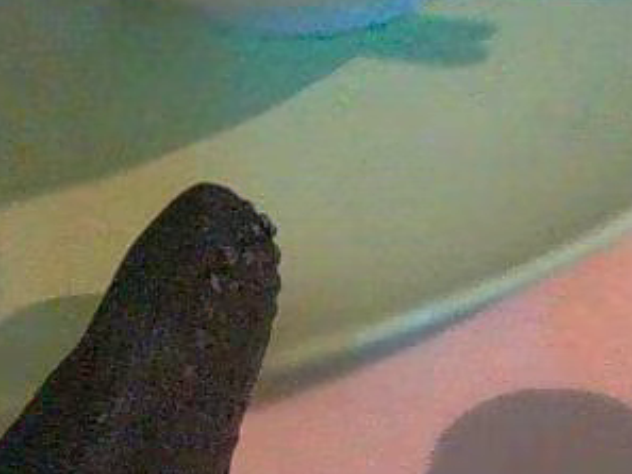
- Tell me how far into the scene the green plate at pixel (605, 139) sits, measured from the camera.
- approx. 14.2 centimetres
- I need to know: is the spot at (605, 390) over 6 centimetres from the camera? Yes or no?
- yes
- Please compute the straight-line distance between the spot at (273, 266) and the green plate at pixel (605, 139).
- approx. 6.9 centimetres
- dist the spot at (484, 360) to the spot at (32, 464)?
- approx. 7.6 centimetres
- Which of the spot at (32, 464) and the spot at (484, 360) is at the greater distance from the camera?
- the spot at (484, 360)
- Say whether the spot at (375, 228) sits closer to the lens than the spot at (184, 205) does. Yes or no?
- no
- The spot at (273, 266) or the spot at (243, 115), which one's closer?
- the spot at (273, 266)
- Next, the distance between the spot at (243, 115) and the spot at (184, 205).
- approx. 6.2 centimetres
